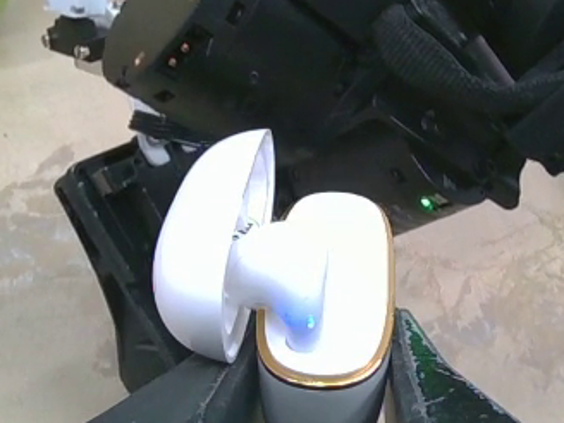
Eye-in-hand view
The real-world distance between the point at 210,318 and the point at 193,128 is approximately 4 inches.
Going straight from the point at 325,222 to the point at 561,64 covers 3 inches.
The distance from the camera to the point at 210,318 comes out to 4 inches.
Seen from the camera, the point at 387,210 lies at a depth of 8 inches.
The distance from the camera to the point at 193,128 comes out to 7 inches.
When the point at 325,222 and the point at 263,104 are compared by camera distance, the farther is the point at 263,104.
